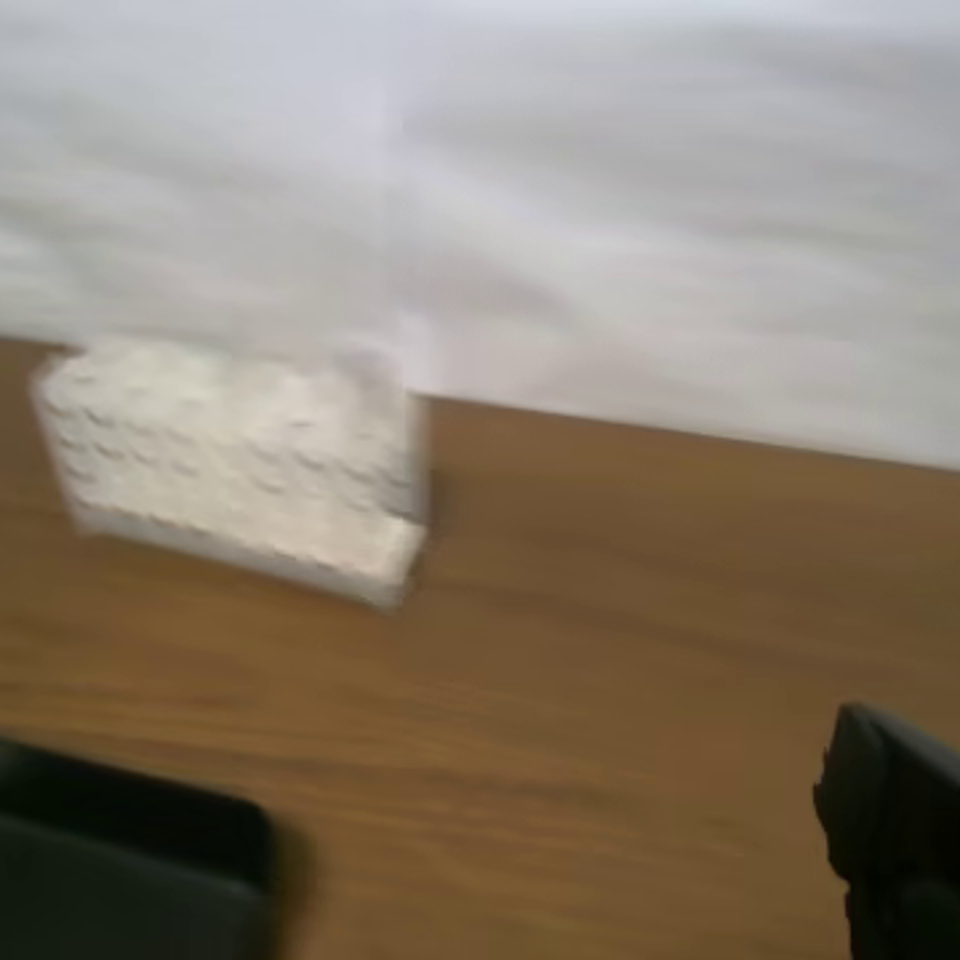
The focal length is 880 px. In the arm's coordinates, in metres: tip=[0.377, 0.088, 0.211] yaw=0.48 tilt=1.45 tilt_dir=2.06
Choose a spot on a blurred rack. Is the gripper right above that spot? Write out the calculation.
Blurred rack: at (246, 465)
Spot straight below the gripper: below the image
Gap right in the image ≈ -0.079 m
Gap up in the image ≈ 0.269 m
Image right, in the arm's axes = (cos(yaw), sin(yaw)) = (cos(0.48), sin(0.48)) = (0.887, 0.462)
Image up, in the arm's axes = (-sin(yaw), cos(yaw)) = (-0.462, 0.887)
Move = gap right · image right + gap up · image up = -0.079 · (0.887, 0.462) + 0.269 · (-0.462, 0.887) = (-0.194, 0.202) m
New position = tip + move = (0.377, 0.088) + (-0.194, 0.202) = (0.183, 0.290) m
Length of the move = √((-0.194)² + 0.202²) = 0.280 m
Lined up (within 0.02 m)? 0.280 ≥ 0.02, so no
